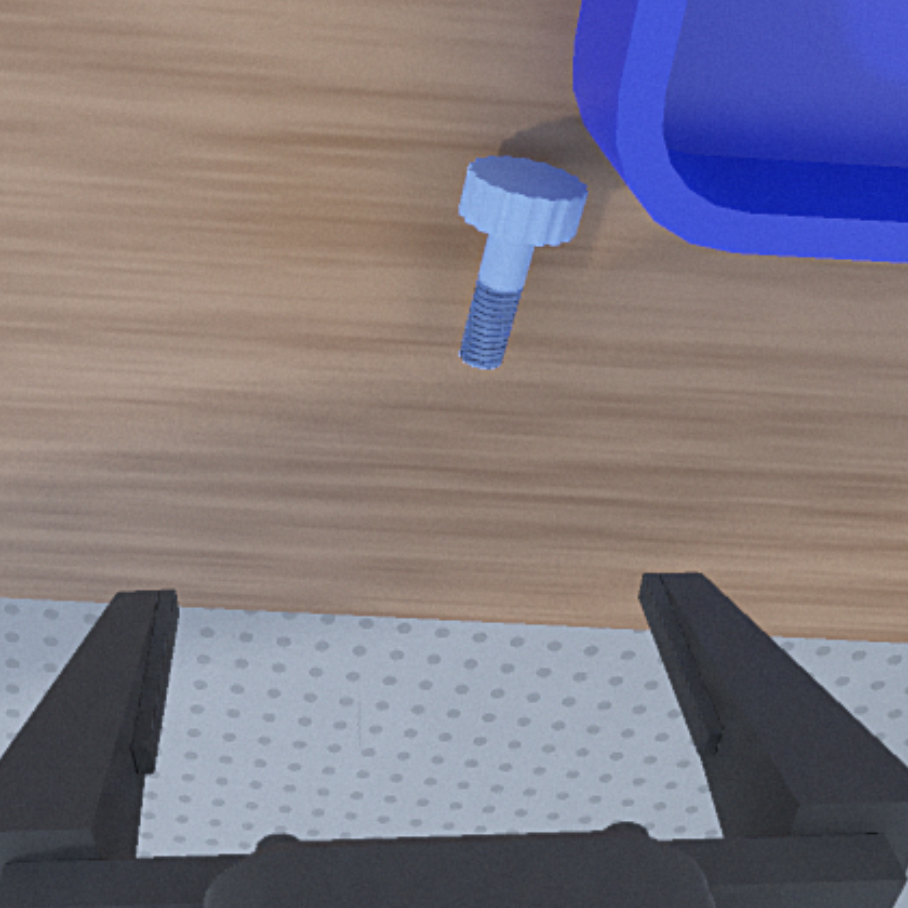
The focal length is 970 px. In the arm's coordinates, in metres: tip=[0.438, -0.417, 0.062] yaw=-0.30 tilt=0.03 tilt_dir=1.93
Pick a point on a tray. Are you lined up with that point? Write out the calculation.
Tray: at (859, 29)
Going straight down, the gripper lands at: (392, 410)
Gap right in the picture ≈ 0.070 m
Gap up in the picture ≈ 0.070 m
Picture right, in the arm's axes = (cos(yaw), sin(yaw)) = (cos(-0.30), sin(-0.30)) = (0.955, -0.296)
Picture up, in the arm's axes = (-sin(yaw), cos(yaw)) = (0.296, 0.955)
Move = gap right * picture right + gap up * picture up = 0.070 * (0.955, -0.296) + 0.070 * (0.296, 0.955) = (0.088, 0.046) m
Target = tip + move = (0.438, -0.417) + (0.088, 0.046) = (0.526, -0.371) m
Distance to move = sqrt(0.088^2 + 0.046^2) = 0.099 m
Lined up (within 0.02 m)? 0.099 >= 0.02, so no
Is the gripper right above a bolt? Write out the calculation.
Bolt: at (515, 221)
Going straight down, the gripper lands at: (392, 410)
Gap right in the picture ≈ 0.017 m
Gap up in the picture ≈ 0.046 m
Picture right, in the arm's axes = (cos(yaw), sin(yaw)) = (cos(-0.30), sin(-0.30)) = (0.955, -0.296)
Picture up, in the arm's axes = (-sin(yaw), cos(yaw)) = (0.296, 0.955)
Move = gap right * picture right + gap up * picture up = 0.017 * (0.955, -0.296) + 0.046 * (0.296, 0.955) = (0.030, 0.039) m
Target = tip + move = (0.438, -0.417) + (0.030, 0.039) = (0.468, -0.378) m
Distance to move = sqrt(0.030^2 + 0.039^2) = 0.049 m
Lined up (within 0.02 m)? 0.049 >= 0.02, so no
